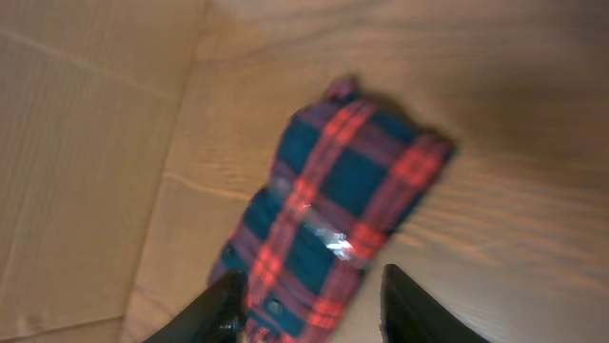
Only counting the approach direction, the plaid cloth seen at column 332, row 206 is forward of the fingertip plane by 6.7in.
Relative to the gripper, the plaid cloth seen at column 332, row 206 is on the right.
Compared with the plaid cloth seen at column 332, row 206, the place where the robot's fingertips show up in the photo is lower.
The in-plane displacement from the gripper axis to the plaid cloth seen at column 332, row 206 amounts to 0.9in right and 3.2in down.
